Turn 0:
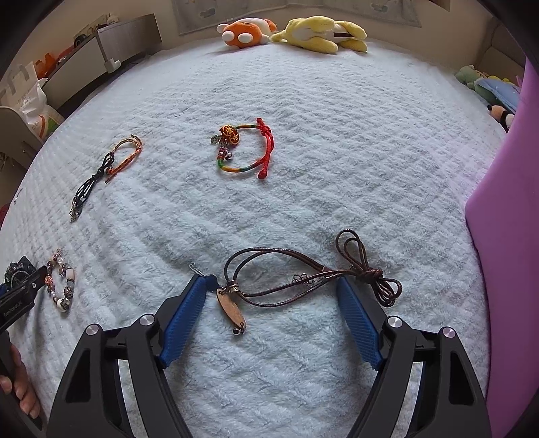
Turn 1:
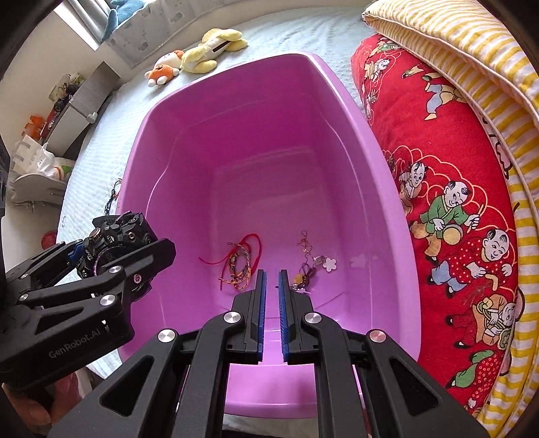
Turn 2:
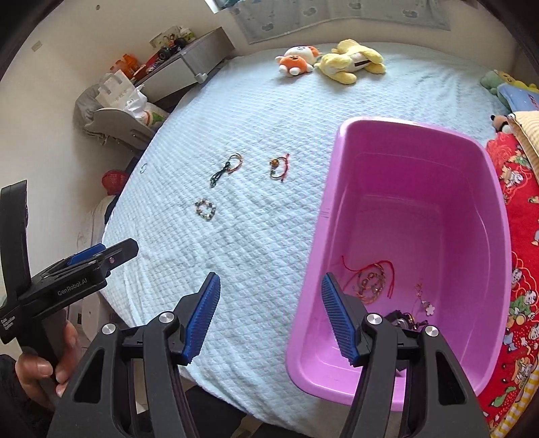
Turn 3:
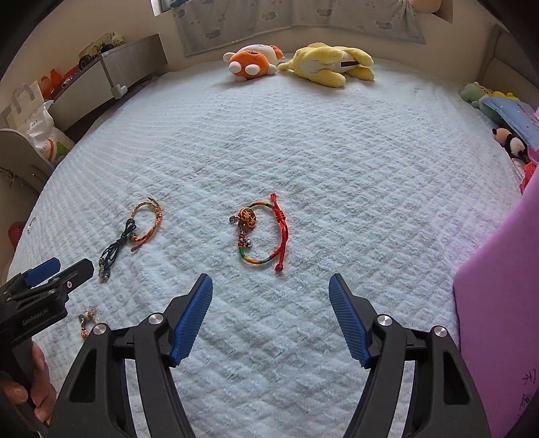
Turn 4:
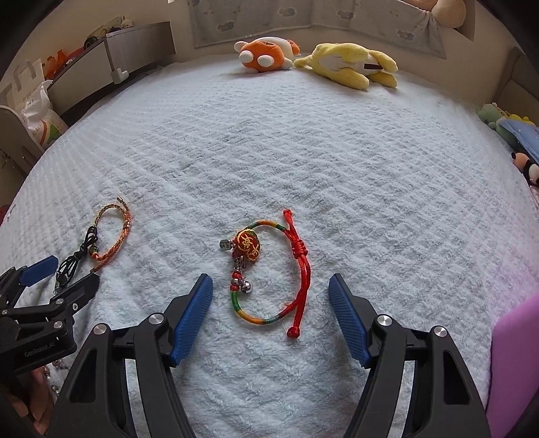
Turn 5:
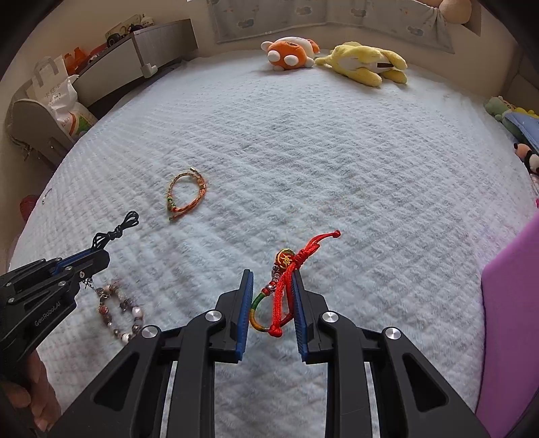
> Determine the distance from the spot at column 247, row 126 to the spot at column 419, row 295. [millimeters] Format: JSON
{"value_mm": 301}
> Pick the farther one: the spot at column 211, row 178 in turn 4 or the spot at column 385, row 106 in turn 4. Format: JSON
{"value": "spot at column 385, row 106 in turn 4"}
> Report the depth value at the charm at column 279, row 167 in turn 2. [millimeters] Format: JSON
{"value_mm": 500}
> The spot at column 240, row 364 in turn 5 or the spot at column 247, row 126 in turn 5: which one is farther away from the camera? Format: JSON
{"value": "spot at column 247, row 126 in turn 5"}
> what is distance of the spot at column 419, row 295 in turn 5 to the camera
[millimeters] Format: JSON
{"value_mm": 138}
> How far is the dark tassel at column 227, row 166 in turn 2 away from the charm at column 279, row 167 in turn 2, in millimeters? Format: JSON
{"value_mm": 163}
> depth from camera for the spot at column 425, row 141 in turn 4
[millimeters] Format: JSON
{"value_mm": 221}
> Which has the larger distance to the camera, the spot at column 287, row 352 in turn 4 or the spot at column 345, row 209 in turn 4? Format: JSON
{"value": "spot at column 345, row 209 in turn 4"}
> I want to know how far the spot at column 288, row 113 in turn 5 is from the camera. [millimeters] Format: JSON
{"value_mm": 292}
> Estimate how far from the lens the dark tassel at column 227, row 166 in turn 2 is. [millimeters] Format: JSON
{"value_mm": 563}
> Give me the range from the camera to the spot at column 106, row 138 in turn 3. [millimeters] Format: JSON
{"value_mm": 403}
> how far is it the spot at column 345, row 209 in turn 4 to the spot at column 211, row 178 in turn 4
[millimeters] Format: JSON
{"value_mm": 115}
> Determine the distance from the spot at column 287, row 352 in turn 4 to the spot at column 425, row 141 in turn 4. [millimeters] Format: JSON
{"value_mm": 320}
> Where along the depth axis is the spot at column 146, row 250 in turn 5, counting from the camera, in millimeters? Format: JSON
{"value_mm": 188}
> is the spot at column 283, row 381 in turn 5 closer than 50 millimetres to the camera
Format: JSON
{"value": false}
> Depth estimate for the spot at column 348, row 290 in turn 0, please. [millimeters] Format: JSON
{"value_mm": 94}
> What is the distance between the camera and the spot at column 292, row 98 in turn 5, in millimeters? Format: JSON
{"value_mm": 323}
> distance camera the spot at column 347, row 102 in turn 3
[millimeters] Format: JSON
{"value_mm": 333}
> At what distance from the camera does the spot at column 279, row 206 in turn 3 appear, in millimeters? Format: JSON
{"value_mm": 209}
